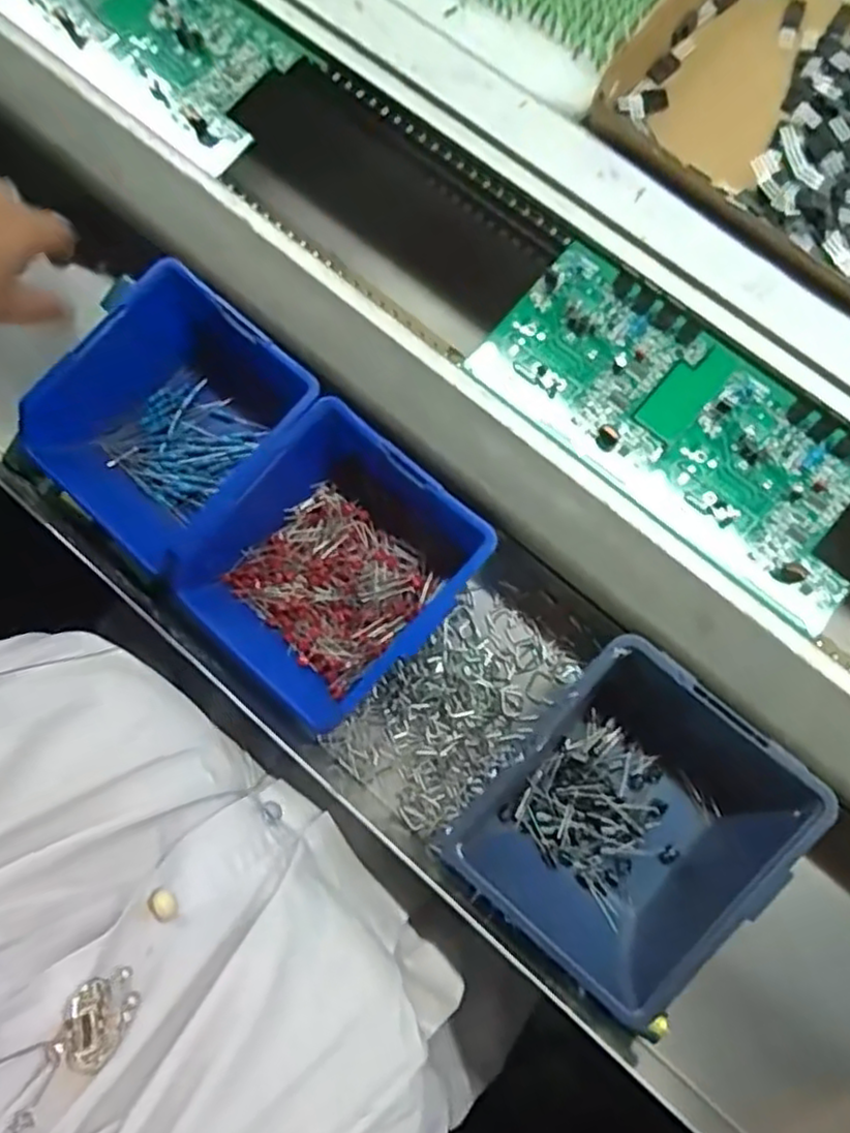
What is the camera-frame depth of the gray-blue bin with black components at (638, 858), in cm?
34.3
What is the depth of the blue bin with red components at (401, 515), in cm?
37.6
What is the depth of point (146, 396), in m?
0.357
